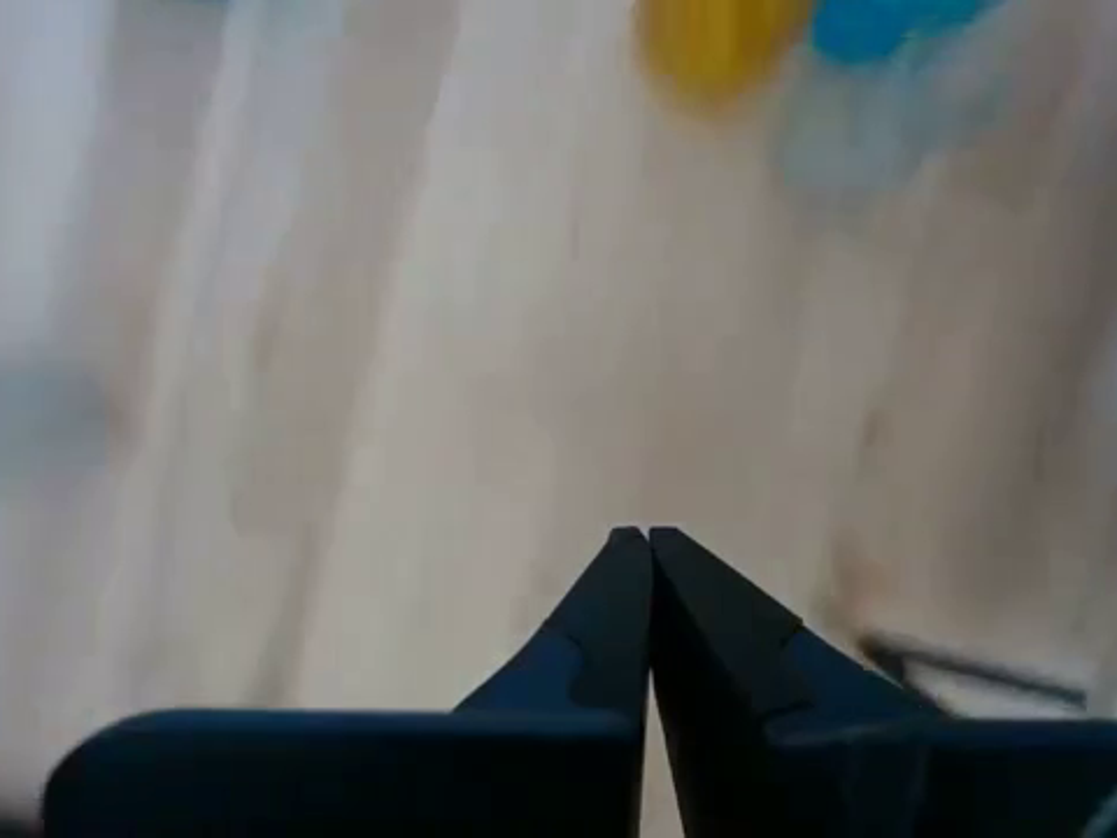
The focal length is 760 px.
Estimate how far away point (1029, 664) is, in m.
0.39
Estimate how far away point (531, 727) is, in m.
0.04
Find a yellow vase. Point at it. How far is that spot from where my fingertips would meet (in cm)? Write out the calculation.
Where the fingertips would meet: at (641, 558), depth ~ 11.0 cm
Yellow vase: at (713, 43), depth ~ 33.8 cm
Ahead = object depth - fingertip depth = 33.8 - 11.0 = 22.8 cm
Right of the fingertips ~ 5.4 cm
Down from the fingertips ~ -19.2 cm
Distance = sqrt(ahead**2 + right**2 + down**2) = sqrt(22.8**2 + 5.4**2 + (-19.2)**2) = 30.3 cm
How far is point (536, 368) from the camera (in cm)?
35.1
